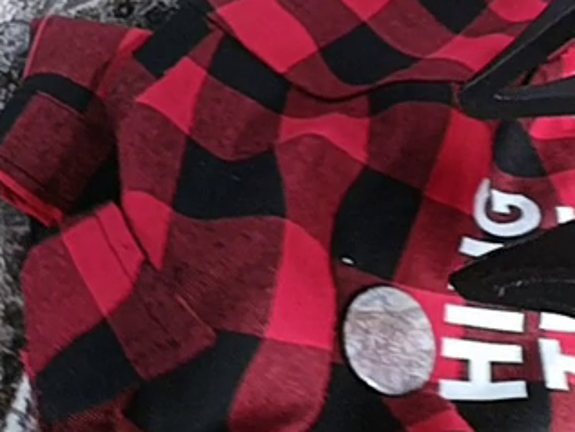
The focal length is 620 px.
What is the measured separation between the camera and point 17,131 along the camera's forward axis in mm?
217

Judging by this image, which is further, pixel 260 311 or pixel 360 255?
pixel 360 255

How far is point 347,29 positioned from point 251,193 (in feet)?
0.41

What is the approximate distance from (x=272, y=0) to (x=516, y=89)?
11.7 centimetres

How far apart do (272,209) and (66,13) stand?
14.3cm

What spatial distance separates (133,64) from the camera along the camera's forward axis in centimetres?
23.0

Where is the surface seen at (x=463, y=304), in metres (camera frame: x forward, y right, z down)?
(0.259, 0.075, 0.038)

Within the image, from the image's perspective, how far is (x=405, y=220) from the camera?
0.25m

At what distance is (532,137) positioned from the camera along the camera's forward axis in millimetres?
297

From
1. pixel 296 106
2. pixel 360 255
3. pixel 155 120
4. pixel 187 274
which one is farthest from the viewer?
pixel 296 106

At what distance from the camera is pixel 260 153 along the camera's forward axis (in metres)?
0.22

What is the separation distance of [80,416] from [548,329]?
198mm

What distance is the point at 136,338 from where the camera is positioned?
15.7cm

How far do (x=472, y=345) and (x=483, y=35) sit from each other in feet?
0.52

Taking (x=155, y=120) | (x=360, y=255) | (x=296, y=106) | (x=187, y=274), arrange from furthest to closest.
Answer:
(x=296, y=106) → (x=360, y=255) → (x=155, y=120) → (x=187, y=274)

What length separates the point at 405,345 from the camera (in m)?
0.24

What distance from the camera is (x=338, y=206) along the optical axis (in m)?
0.23

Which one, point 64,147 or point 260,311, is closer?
point 260,311

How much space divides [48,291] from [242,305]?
0.06 metres

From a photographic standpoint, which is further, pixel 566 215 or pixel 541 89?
pixel 566 215

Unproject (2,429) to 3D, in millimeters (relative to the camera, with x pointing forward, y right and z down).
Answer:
(228, -116, 89)

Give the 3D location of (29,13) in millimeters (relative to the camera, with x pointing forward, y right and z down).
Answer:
(254, -117, -89)

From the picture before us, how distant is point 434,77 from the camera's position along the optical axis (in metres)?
0.26
